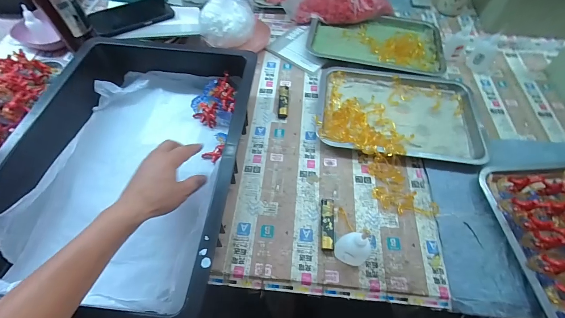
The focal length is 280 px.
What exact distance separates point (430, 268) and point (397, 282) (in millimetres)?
55

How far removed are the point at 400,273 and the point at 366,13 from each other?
0.590 meters

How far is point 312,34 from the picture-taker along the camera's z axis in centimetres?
65.1

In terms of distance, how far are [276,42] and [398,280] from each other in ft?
1.814

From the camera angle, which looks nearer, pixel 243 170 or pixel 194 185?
pixel 194 185

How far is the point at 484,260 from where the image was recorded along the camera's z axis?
412mm

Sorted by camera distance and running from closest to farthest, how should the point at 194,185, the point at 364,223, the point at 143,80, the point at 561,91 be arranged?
the point at 194,185 → the point at 364,223 → the point at 143,80 → the point at 561,91

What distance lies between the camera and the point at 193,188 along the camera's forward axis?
37.7 cm

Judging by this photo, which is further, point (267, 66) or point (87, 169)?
point (267, 66)

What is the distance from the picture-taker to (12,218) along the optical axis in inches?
14.87

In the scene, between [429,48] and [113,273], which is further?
[429,48]

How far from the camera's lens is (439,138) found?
529 mm

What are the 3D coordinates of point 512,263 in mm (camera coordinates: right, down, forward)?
(333, 151, 405)

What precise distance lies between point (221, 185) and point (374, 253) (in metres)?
0.246

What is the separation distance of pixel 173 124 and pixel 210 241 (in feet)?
0.934

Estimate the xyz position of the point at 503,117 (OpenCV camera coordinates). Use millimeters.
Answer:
(442, -83, 559)

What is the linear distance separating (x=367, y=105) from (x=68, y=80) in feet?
1.766

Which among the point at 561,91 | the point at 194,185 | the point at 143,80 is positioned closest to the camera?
the point at 194,185

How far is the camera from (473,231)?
434 mm

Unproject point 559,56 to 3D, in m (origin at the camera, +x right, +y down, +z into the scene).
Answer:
(0.620, -0.229, 0.626)

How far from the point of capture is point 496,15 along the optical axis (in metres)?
0.687

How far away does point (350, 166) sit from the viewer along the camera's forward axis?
0.497 metres

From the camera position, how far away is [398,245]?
422 millimetres
